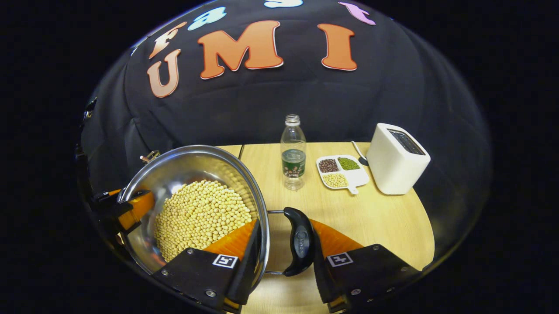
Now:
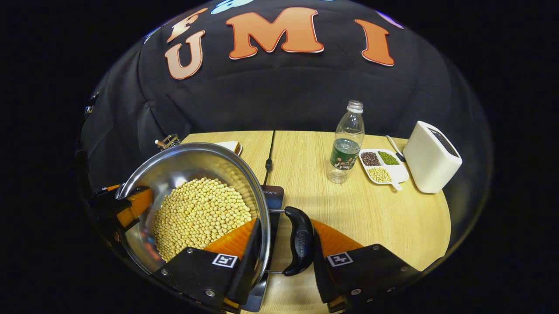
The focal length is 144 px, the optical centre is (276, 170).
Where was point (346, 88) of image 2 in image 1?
[307, 99]
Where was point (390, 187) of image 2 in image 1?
[347, 191]
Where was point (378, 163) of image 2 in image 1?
[336, 169]
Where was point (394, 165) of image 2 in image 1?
[353, 169]
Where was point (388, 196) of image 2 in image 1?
[344, 200]
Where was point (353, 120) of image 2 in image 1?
[291, 132]
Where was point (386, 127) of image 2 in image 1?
[352, 132]
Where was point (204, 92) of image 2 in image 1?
[181, 110]
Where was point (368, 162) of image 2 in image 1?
[326, 168]
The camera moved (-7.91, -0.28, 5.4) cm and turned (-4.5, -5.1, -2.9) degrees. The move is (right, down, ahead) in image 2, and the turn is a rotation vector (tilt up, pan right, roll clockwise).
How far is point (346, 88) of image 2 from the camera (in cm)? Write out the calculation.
In image 1: (307, 99)
Lens distortion: too large to triangulate
Depth by eye ≈ 44.3 cm
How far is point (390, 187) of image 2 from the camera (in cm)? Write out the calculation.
In image 1: (347, 191)
Lens distortion: too large to triangulate
Depth by eye ≈ 30.4 cm
